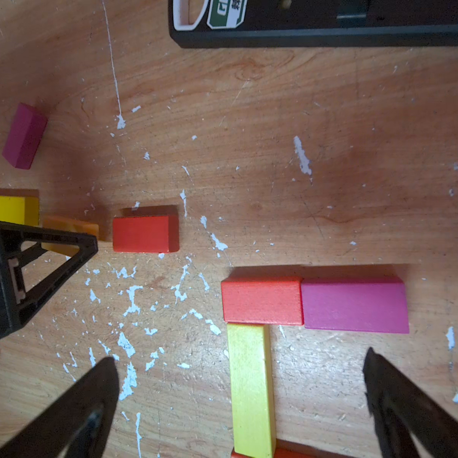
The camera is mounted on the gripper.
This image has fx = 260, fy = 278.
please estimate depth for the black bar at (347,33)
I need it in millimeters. 162 mm
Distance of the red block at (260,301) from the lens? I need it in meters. 0.182 m
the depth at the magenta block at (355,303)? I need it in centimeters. 16.0 cm
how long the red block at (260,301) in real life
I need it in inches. 2.3 in
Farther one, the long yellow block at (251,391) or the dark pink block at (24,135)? the dark pink block
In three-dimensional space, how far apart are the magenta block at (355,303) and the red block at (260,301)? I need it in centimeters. 6.2 cm
